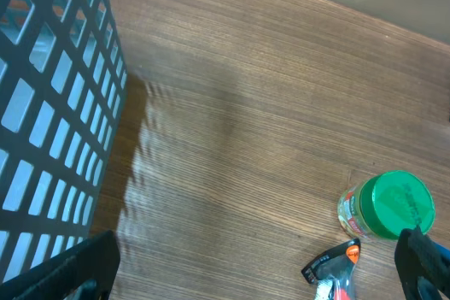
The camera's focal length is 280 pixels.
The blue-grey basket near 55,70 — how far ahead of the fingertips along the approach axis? 10.1 cm more.
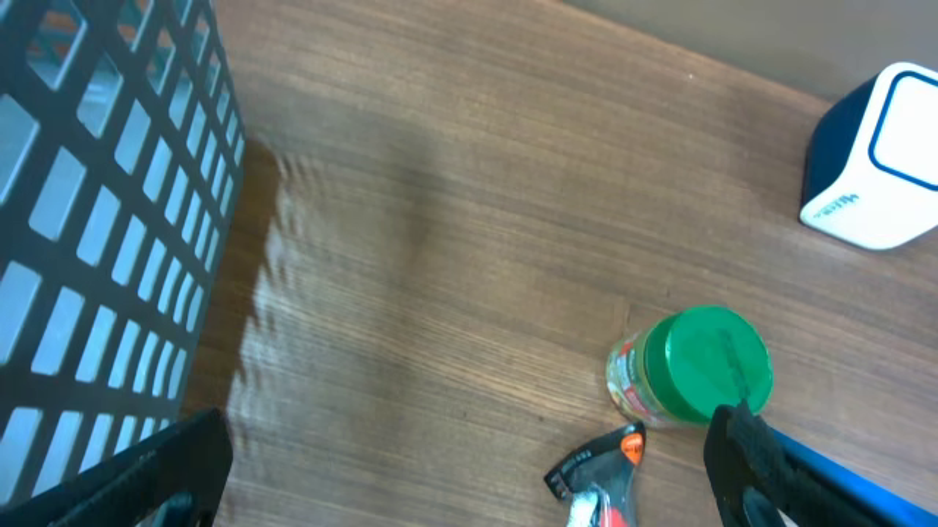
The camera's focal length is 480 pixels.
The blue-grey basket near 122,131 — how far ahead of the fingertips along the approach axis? 10.0 cm more.
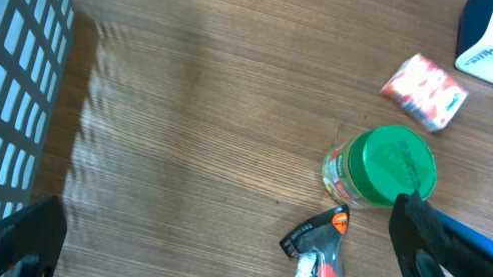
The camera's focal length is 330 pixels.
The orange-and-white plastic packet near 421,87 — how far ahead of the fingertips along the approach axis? 26.1 cm more.
